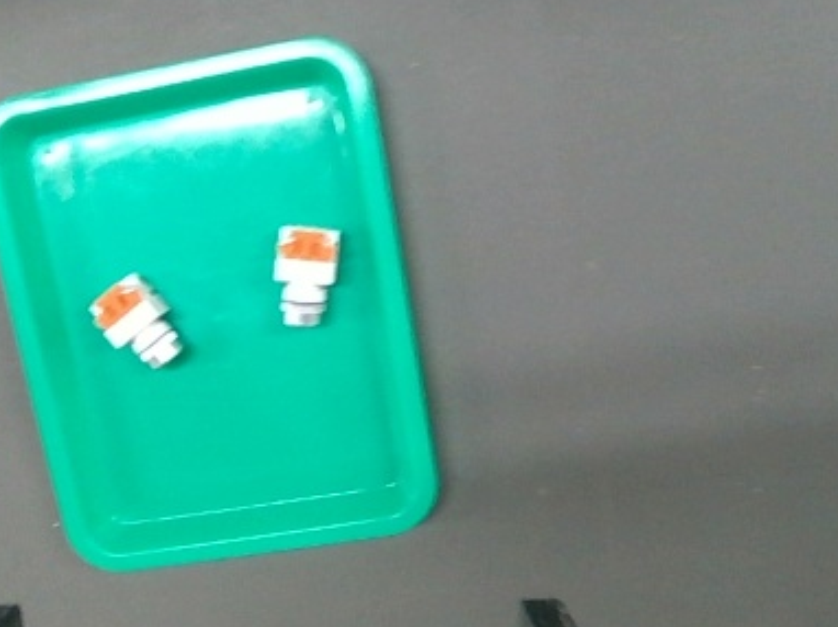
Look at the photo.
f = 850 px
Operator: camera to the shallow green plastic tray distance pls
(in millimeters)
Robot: 605 millimeters.
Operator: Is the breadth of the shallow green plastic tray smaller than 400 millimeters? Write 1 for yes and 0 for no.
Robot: 1
